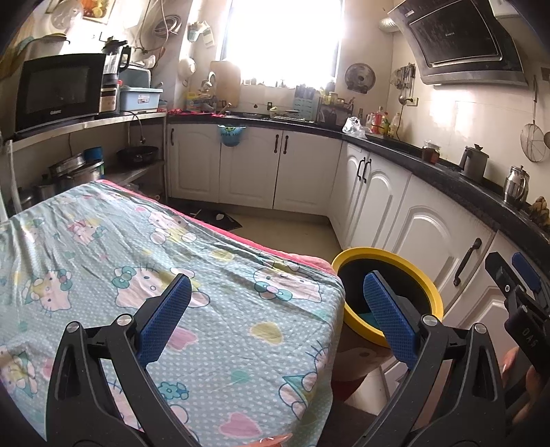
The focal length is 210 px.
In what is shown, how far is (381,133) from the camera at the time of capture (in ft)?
4.67

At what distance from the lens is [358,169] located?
1.03 metres

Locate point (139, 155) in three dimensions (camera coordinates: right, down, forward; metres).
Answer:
(-0.870, -0.406, 1.122)

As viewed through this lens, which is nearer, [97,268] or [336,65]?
[97,268]

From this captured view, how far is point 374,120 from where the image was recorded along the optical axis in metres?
1.42

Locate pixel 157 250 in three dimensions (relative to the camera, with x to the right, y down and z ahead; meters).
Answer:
(-0.191, 0.051, 0.305)

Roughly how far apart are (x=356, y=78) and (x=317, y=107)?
19.82 inches

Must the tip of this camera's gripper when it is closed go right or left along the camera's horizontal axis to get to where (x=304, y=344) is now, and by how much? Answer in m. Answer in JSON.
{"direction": "right", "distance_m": 0.033}

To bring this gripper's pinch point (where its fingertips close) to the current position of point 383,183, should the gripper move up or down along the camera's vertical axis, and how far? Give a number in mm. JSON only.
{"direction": "up", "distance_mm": 186}

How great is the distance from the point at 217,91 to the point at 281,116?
26.03 inches

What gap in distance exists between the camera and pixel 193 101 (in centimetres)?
160.2

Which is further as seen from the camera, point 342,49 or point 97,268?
point 342,49

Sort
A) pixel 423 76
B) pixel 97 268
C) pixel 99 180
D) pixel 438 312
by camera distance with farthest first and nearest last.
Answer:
pixel 423 76
pixel 99 180
pixel 438 312
pixel 97 268

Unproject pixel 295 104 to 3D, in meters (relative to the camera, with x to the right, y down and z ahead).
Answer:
(0.184, -1.037, 1.711)

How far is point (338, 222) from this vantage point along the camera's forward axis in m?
1.36

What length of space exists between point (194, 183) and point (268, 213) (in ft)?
2.01

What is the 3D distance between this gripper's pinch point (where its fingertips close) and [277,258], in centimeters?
20.6

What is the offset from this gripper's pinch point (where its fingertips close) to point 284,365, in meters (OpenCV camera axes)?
(0.010, 0.115, 0.048)

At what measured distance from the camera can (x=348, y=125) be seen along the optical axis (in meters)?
1.38

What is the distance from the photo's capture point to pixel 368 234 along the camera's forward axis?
0.91m

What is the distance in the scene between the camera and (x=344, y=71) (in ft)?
5.13

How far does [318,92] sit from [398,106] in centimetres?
75.1

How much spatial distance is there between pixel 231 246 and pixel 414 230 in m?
0.57

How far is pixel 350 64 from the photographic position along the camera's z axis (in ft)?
4.99

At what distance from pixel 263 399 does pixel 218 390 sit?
0.137 ft

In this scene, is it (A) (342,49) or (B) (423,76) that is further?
(A) (342,49)

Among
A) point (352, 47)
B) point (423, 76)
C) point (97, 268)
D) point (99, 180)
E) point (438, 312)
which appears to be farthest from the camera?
point (352, 47)
